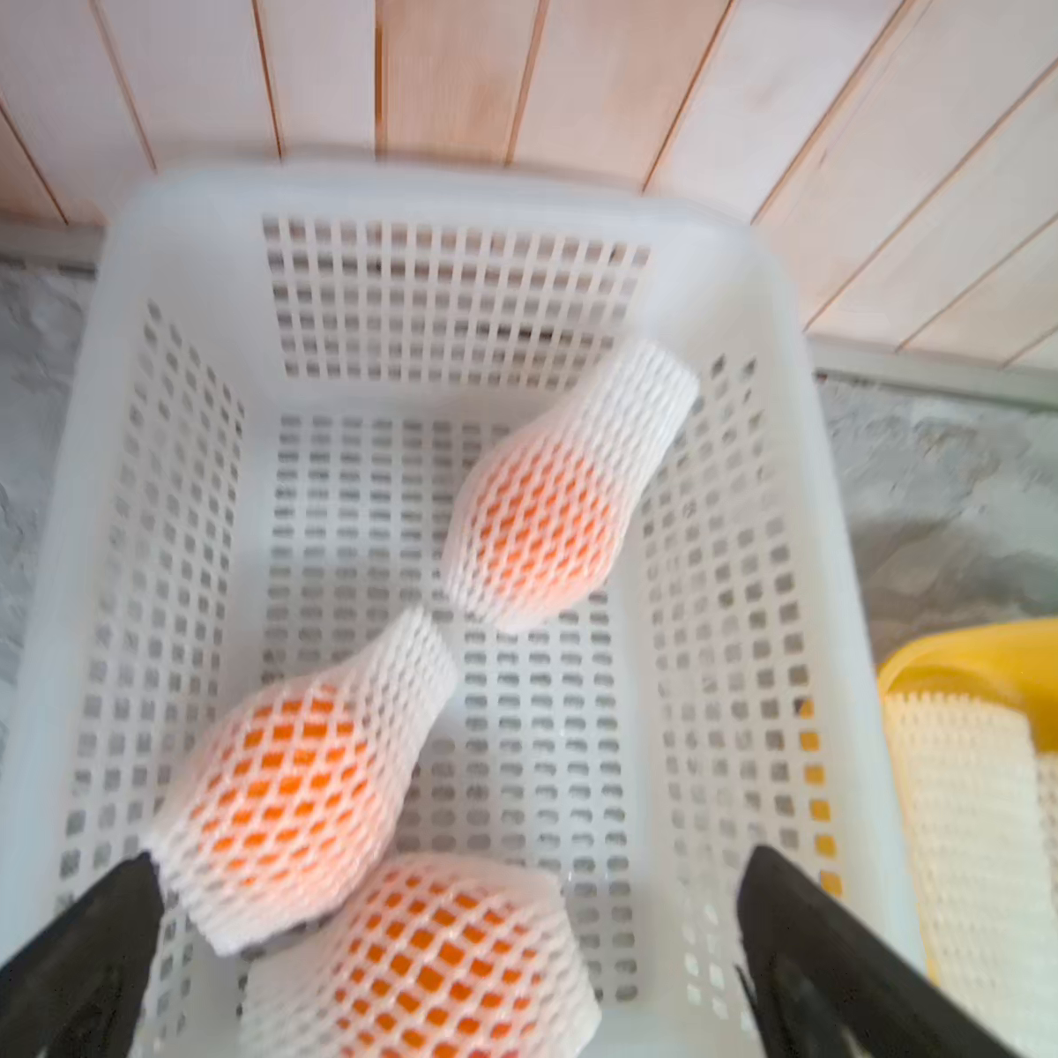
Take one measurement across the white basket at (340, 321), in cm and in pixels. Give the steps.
True span ≈ 26.4 cm
Opposite edges: (41, 557), (868, 651)
Span in pixels = √((868 - 41)² + (651 - 557)²) = 832 px
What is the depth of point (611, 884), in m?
0.268
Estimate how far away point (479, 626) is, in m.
0.290
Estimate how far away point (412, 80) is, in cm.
25.4
